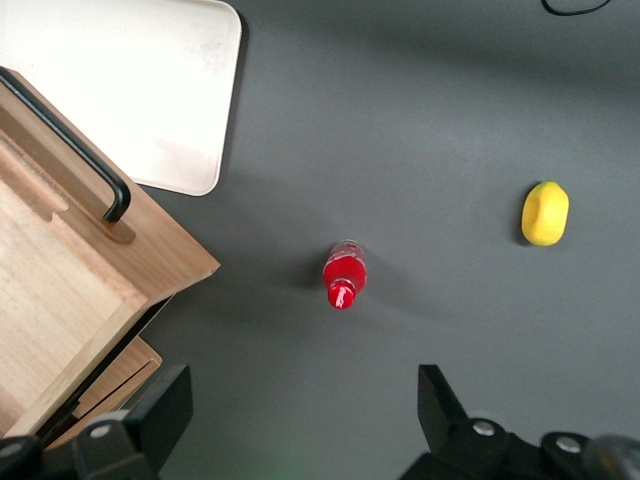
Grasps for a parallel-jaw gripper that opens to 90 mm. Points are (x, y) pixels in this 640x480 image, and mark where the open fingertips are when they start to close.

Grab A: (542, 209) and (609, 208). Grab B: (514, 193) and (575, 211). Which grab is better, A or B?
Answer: B

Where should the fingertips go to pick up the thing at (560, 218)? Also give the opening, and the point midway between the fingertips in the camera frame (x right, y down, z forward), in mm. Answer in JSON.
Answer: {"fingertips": [[514, 197], [572, 212]], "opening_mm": 79, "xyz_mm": [295, -47, 516]}

